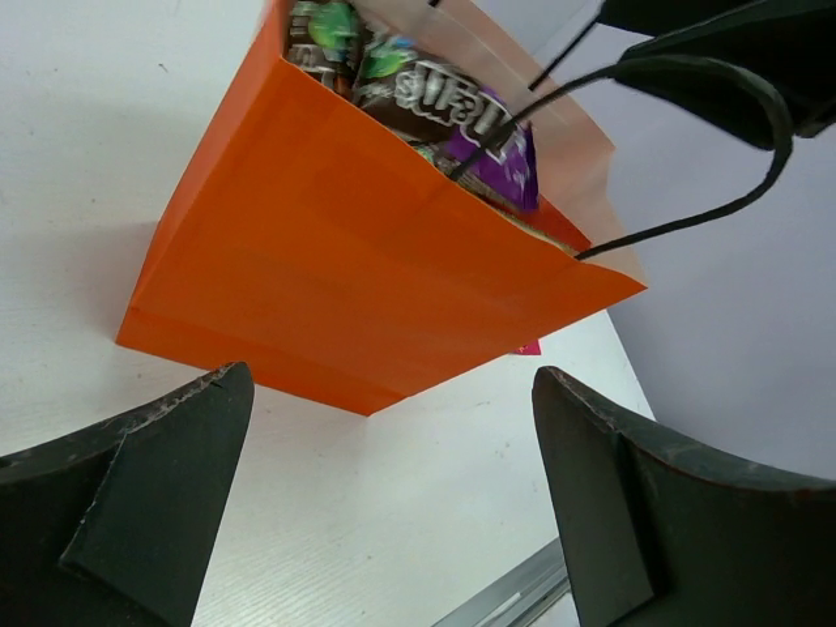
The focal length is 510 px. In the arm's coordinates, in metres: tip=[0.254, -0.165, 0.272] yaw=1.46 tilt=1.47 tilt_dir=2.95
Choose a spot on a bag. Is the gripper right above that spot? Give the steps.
Bag: pixel (318, 257)
Spot straight below the gripper: (153, 513)
Offset right in the image ≈ 0.003 m
Offset up in the image ≈ 0.087 m
Image right, in the arm's axes = (cos(yaw), sin(yaw)) = (cos(1.46), sin(1.46)) = (0.111, 0.994)
Image up, in the arm's axes = (-sin(yaw), cos(yaw)) = (-0.994, 0.111)
Move = offset right × image right + offset up × image up = 0.003 × (0.111, 0.994) + 0.087 × (-0.994, 0.111) = (-0.086, 0.013) m
Target = tip + move = (0.254, -0.165) + (-0.086, 0.013) = (0.168, -0.152) m
Distance to move = √((-0.086)² + 0.013²) = 0.087 m
Lined up (within 0.02 m)? 0.087 ≥ 0.02, so no
